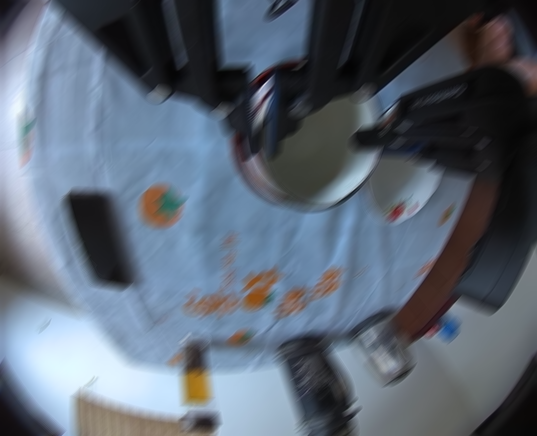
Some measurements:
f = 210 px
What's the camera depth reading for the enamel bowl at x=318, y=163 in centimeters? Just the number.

17.3

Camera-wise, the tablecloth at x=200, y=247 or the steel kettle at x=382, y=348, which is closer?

tablecloth

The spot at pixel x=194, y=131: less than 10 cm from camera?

no

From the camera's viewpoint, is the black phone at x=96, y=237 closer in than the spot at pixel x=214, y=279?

yes

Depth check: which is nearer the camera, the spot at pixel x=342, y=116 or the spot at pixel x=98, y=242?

spot at pixel x=342, y=116

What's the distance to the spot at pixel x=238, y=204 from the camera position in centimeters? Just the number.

24.1

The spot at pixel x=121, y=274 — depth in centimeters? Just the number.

24.0

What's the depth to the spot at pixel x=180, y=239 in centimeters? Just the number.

24.4

